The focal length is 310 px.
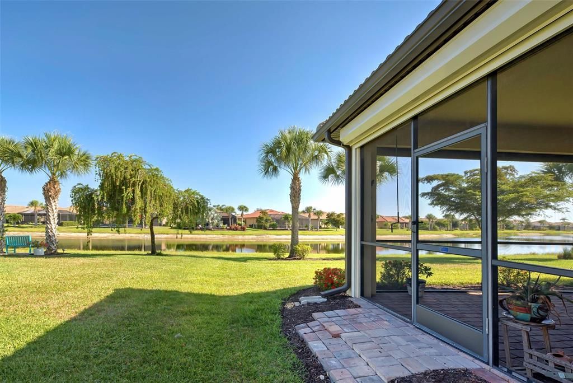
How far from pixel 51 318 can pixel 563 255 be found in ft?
20.6

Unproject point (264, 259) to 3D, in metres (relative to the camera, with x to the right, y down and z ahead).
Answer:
(-0.90, 2.76, 12.55)

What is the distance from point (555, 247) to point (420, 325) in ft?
5.13

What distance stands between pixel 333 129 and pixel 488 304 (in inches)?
135

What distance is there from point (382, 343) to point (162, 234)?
38105 millimetres

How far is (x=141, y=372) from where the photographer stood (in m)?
2.93

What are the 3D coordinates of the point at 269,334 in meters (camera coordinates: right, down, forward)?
(-0.21, 1.80, 3.88)

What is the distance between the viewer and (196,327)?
418cm

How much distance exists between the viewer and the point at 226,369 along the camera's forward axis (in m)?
3.01

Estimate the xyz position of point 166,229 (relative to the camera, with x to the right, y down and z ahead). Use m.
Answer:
(-18.54, 5.83, 47.69)

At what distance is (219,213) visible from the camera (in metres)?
65.2

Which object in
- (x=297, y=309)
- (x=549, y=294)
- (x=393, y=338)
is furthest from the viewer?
(x=297, y=309)

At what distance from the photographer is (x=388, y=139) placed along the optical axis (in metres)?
4.44

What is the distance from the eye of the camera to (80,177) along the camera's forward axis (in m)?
13.3

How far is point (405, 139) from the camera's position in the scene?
13.2 ft

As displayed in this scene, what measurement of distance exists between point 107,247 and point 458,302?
2293 centimetres

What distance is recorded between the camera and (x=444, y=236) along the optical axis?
3232 millimetres

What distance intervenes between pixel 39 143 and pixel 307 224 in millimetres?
56591

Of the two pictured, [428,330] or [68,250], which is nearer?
[428,330]

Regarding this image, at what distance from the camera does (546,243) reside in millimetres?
3072

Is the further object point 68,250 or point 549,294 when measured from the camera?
point 68,250

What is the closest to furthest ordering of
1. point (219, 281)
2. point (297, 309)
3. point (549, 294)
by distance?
point (549, 294), point (297, 309), point (219, 281)

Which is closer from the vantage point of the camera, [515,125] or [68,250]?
[515,125]
